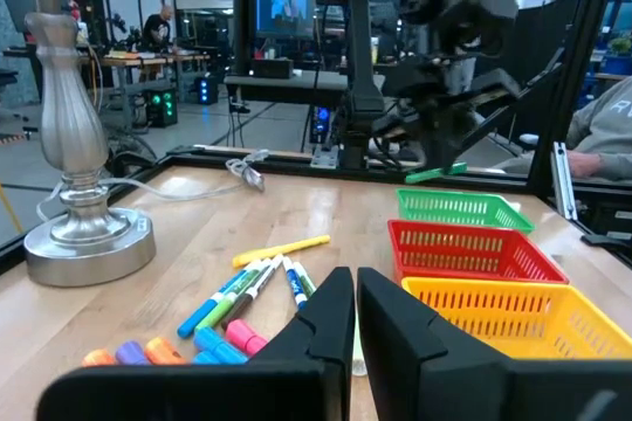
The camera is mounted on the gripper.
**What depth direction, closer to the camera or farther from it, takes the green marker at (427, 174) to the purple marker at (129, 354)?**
closer

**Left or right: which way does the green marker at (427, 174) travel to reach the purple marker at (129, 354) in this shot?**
left

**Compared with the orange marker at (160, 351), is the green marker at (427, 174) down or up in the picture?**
up

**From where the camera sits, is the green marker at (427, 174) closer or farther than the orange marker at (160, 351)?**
farther

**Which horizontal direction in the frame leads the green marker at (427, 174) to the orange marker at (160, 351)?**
left

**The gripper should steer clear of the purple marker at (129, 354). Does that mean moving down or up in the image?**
up

